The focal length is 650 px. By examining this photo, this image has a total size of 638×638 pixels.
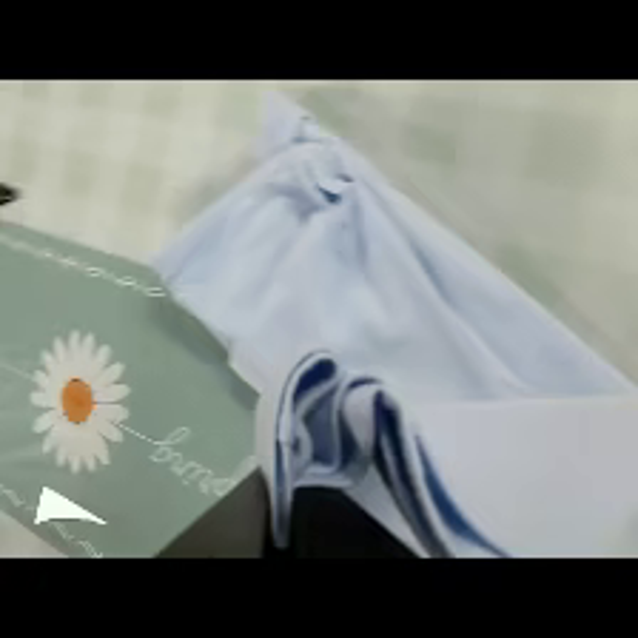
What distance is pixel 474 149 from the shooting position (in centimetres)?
40.2

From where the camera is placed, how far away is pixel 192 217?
20.49 inches

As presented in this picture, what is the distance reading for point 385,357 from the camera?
397 millimetres

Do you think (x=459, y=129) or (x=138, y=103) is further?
(x=138, y=103)

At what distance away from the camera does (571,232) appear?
37.1 cm

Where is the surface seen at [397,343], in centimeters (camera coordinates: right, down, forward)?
(7.3, -0.7, 39.5)

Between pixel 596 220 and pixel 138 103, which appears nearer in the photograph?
pixel 596 220

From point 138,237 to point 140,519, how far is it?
23.5cm

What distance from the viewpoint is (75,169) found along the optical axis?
59.6cm

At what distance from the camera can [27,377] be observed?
2.021 feet

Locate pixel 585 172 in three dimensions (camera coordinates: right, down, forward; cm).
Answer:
(17.3, -10.3, 36.9)

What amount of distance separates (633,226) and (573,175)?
4.4 cm

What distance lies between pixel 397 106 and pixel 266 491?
1.102ft

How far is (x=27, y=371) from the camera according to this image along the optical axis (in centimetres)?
61.6

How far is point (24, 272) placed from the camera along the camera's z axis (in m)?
0.63

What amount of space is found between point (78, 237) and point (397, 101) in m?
0.31

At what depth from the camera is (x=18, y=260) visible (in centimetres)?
63.0

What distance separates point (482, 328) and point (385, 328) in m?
0.06

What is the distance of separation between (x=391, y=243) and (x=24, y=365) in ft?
1.27

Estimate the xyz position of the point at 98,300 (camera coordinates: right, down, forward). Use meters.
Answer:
(-0.156, -0.047, 0.571)

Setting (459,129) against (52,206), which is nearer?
(459,129)
